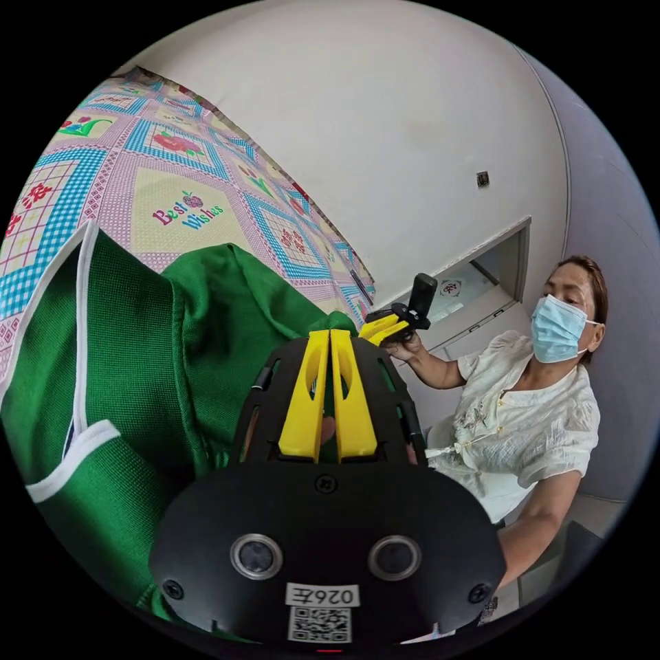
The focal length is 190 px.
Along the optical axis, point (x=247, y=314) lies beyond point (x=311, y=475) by 6.7 inches.
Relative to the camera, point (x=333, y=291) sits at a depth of 22.7 inches.
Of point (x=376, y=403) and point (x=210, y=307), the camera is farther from point (x=210, y=307).
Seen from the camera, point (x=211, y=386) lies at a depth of 5.5 inches.
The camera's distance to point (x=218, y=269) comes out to 8.1 inches.
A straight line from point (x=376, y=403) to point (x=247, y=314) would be 7.7 inches long.
